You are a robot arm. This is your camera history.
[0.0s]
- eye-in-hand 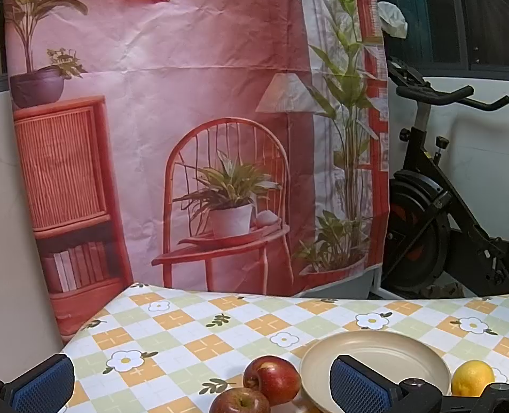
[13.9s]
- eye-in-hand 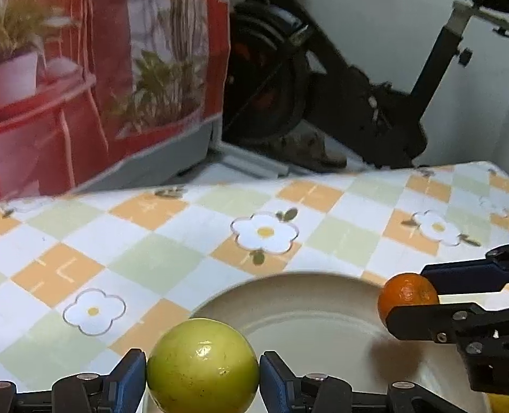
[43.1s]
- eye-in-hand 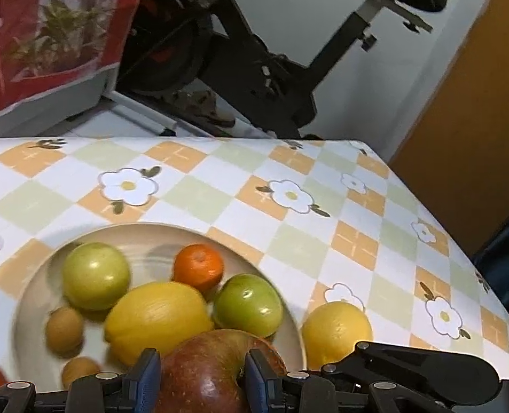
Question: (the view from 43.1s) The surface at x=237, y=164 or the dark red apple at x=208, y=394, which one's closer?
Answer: dark red apple at x=208, y=394

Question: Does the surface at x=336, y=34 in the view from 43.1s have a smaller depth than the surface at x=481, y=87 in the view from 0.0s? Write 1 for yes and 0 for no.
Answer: 1

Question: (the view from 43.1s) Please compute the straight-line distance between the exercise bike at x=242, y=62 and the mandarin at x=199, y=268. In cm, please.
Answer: 105.9

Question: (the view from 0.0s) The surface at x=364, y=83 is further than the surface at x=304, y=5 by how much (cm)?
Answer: 20.0

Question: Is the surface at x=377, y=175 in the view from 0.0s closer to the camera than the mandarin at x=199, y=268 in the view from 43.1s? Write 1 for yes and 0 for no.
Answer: 0

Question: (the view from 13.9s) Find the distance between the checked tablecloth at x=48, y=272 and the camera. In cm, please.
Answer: 27.7

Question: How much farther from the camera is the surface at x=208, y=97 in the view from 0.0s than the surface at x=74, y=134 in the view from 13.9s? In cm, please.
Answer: 21.9

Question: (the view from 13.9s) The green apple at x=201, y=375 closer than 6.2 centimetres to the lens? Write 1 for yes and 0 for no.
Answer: 0

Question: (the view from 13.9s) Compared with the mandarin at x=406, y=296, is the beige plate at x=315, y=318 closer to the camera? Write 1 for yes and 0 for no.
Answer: 0

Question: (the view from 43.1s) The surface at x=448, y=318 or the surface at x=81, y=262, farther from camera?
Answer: surface at x=448, y=318

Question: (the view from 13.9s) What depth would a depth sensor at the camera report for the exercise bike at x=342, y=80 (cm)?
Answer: 112.5

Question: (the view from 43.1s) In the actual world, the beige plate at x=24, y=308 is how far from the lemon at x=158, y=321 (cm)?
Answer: 8.9

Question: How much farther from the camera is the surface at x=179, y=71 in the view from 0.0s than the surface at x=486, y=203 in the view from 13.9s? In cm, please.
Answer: 53.6

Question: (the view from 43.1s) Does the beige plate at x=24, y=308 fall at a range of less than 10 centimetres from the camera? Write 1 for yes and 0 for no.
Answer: 0

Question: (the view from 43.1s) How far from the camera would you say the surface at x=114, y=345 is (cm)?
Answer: 21.3

